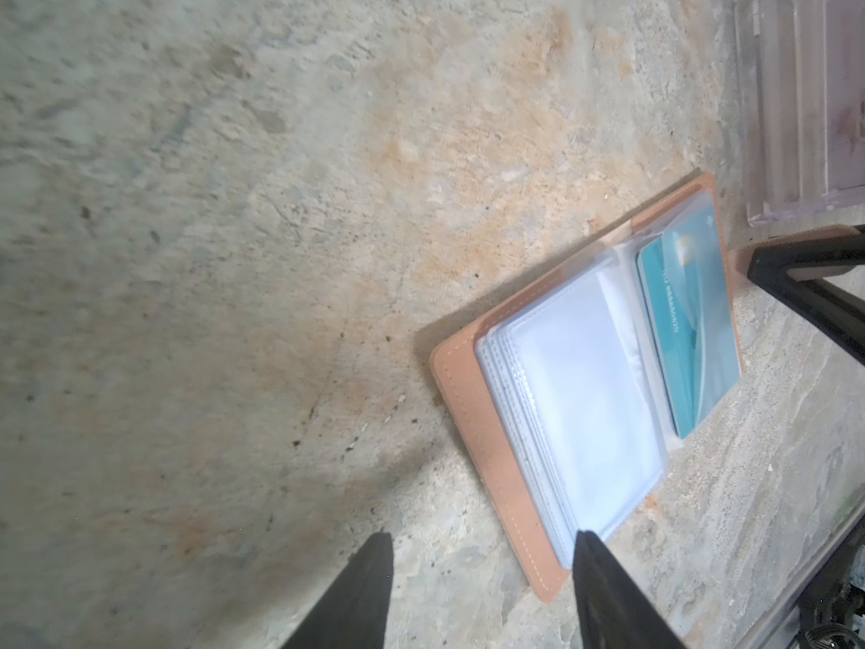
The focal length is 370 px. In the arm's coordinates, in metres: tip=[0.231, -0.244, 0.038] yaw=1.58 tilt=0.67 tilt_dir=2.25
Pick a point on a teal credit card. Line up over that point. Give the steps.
Teal credit card: at (681, 262)
Going straight down, the gripper lands at: (442, 499)
Error right in the picture ≈ 0.115 m
Error up in the picture ≈ 0.075 m
Picture right, in the arm's axes = (cos(yaw), sin(yaw)) = (cos(1.58), sin(1.58)) = (-0.009, 1.000)
Picture up, in the arm's axes = (-sin(yaw), cos(yaw)) = (-1.000, -0.009)
Move = error right × picture right + error up × picture up = 0.115 × (-0.009, 1.000) + 0.075 × (-1.000, -0.009) = (-0.076, 0.114) m
New position = tip + move = (0.231, -0.244) + (-0.076, 0.114) = (0.155, -0.130) m
Length of the move = √((-0.076)² + 0.114²) = 0.137 m
Already lined up (within 0.02 m)? 0.137 ≥ 0.02, so no
